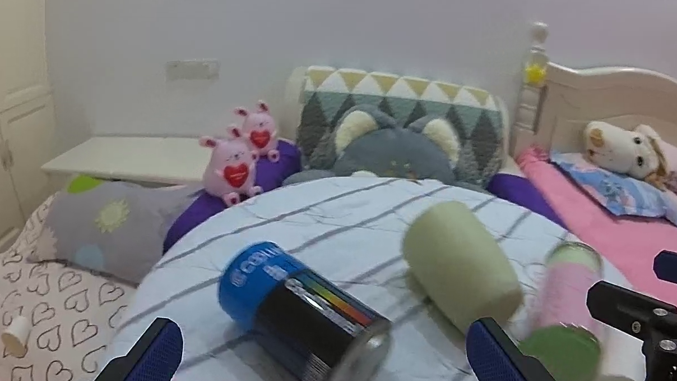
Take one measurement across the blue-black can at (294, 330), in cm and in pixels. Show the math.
Real size ≈ 5.9 cm
Opposite edges: (275, 359), (327, 280)
Size in the image = √((327 − 275)² + (359 − 280)²) = 95 px
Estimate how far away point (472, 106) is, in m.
0.99
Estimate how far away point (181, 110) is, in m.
1.30
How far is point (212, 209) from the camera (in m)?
0.67
